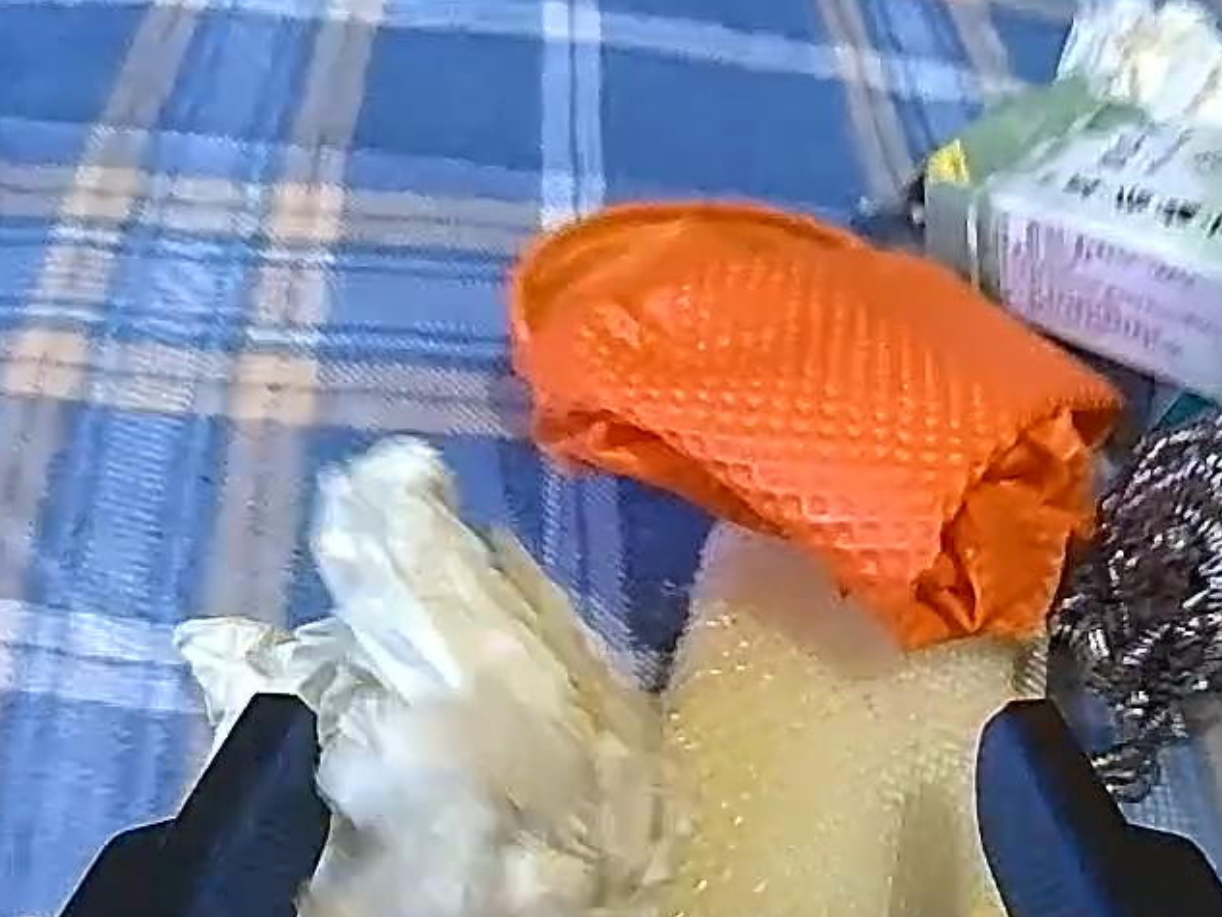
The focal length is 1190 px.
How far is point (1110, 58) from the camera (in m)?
0.229
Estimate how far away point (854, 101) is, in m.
0.255
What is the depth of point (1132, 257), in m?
0.178
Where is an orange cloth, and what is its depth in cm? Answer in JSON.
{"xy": [836, 396], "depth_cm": 14.2}
